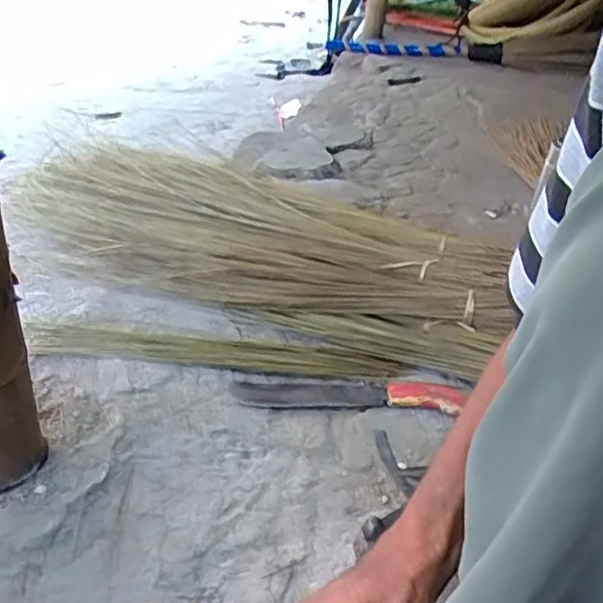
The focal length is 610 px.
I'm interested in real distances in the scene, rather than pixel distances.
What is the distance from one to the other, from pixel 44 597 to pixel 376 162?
1.189 metres

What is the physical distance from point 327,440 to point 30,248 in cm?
64.3

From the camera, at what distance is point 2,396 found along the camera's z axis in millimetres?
586

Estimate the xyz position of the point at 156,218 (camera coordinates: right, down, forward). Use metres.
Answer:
(-0.253, -0.144, 1.054)

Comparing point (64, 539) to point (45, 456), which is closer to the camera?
point (64, 539)

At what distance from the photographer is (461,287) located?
857 mm

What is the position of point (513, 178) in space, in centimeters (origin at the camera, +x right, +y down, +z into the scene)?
(50.4, -29.1, 144.0)

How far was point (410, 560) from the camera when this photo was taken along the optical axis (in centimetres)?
34.5

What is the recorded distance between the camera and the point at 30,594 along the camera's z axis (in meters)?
0.561

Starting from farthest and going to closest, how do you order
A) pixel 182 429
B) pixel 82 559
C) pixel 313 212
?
pixel 313 212, pixel 182 429, pixel 82 559

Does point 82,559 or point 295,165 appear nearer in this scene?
point 82,559

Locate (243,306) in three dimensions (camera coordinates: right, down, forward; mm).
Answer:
(-86, 8, 902)

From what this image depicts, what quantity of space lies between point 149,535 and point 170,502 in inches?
1.67

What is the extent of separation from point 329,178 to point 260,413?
74.2 centimetres

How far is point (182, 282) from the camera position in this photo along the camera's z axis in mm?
933

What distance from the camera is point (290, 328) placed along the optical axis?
87.8 cm

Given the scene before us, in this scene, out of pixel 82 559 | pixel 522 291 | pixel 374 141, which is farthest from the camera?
pixel 374 141

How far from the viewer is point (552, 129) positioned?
168.1 cm

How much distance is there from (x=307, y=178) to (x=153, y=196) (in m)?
0.384

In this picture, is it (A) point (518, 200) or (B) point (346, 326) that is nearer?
(B) point (346, 326)

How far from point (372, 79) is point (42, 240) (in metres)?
1.453

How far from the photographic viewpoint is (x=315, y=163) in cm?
142.0

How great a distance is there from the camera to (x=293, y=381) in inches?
32.37
